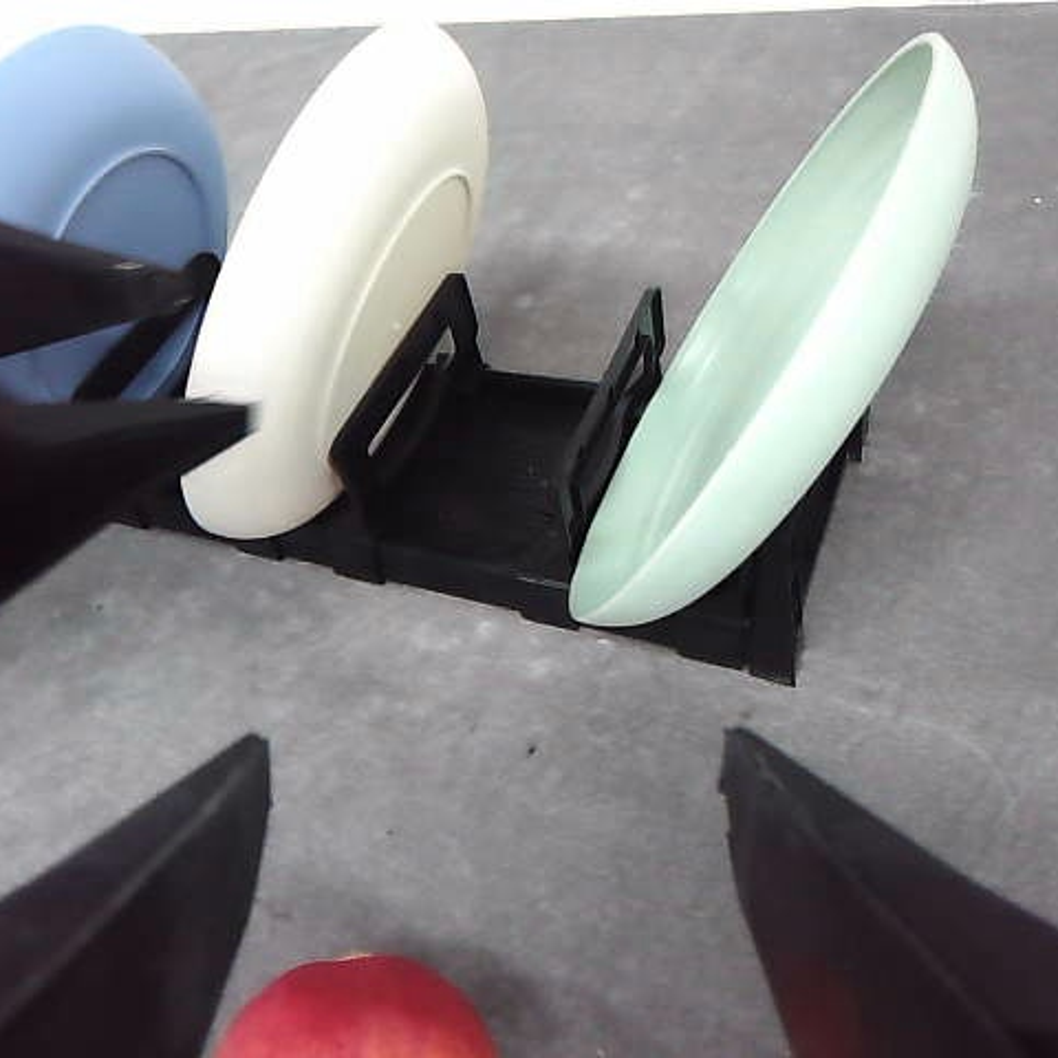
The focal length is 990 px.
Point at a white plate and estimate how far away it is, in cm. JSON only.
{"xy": [364, 210], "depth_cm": 30.5}
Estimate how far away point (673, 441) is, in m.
0.385
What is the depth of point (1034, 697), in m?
0.321
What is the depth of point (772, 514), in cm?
24.6
